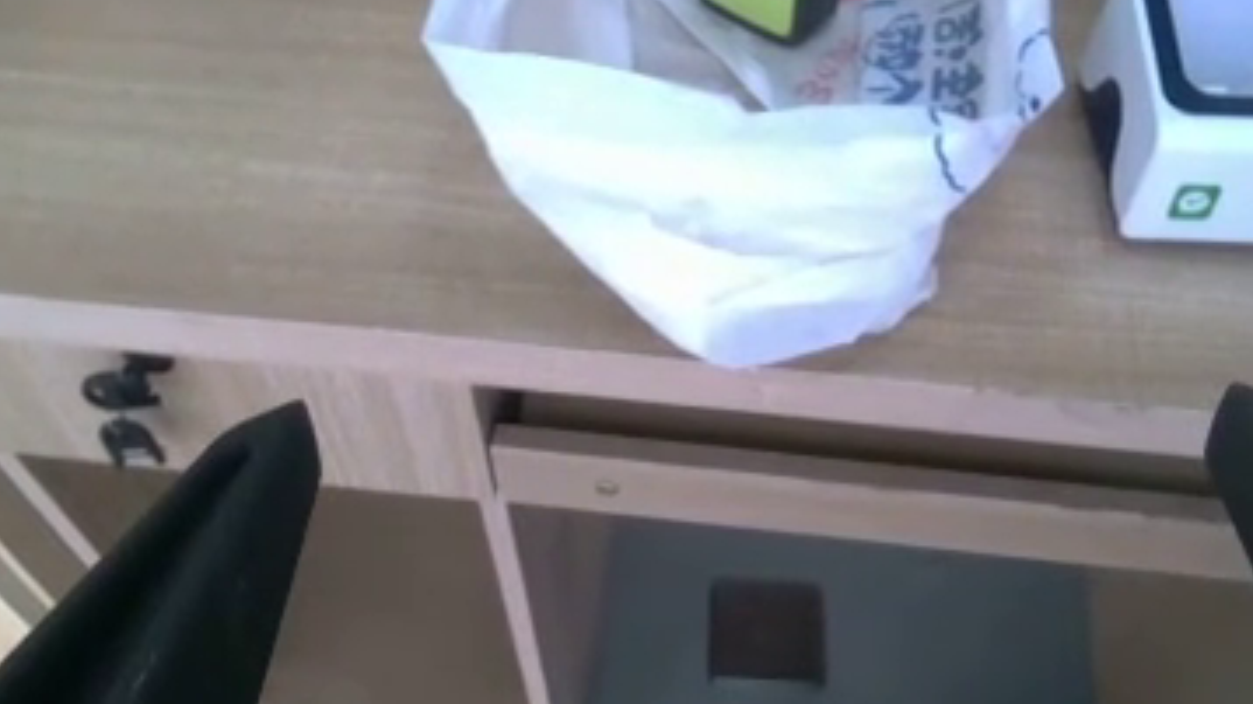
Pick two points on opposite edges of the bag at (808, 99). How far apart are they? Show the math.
Real span ≈ 22.3 cm
Opposite edges: (460, 99), (1051, 99)
Apparent span = 1051 − 460 = 591 px
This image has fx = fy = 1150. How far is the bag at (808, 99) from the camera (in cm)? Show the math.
Distance = focal length × real span ÷ apparent span = 1150 × 22.3 ÷ 591 = 43.4 cm
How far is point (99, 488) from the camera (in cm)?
70.9
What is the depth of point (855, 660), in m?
1.15
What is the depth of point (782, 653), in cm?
114.4
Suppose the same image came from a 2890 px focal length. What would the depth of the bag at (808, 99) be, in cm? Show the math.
Distance = focal length × real span ÷ apparent span = 2890 × 22.3 ÷ 591 = 109.0 cm
